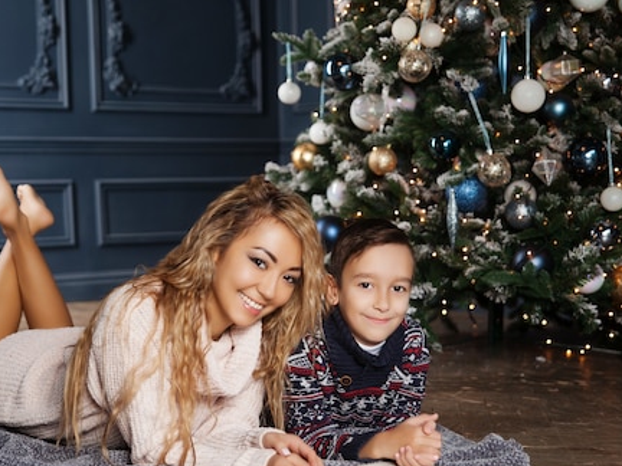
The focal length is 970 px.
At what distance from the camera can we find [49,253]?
5.80 metres

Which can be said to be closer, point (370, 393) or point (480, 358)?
point (370, 393)

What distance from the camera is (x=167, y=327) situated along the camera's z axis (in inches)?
82.1

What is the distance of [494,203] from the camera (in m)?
3.80

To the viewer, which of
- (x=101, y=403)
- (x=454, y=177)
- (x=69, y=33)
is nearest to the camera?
(x=101, y=403)

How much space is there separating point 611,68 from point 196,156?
3.23 m

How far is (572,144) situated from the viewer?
368 cm

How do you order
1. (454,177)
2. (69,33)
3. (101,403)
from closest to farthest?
(101,403) < (454,177) < (69,33)

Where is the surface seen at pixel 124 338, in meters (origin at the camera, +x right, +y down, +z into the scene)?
(-0.40, 0.23, 2.07)

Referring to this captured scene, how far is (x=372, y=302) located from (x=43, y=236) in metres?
3.87

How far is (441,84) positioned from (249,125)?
2983 millimetres

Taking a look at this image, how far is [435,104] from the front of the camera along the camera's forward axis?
3.72 m

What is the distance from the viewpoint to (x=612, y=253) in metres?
3.60

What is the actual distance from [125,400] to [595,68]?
8.06 feet

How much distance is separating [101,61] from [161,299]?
409 centimetres

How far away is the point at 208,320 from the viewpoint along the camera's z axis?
2.20 m

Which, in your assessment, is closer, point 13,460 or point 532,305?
point 13,460

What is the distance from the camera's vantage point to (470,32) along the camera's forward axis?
370cm

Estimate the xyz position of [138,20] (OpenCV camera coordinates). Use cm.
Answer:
(-108, -133, 606)

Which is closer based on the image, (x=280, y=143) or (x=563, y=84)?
(x=563, y=84)

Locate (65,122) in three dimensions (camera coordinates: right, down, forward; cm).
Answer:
(-148, -67, 581)

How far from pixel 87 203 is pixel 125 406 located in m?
4.06

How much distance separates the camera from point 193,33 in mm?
6285
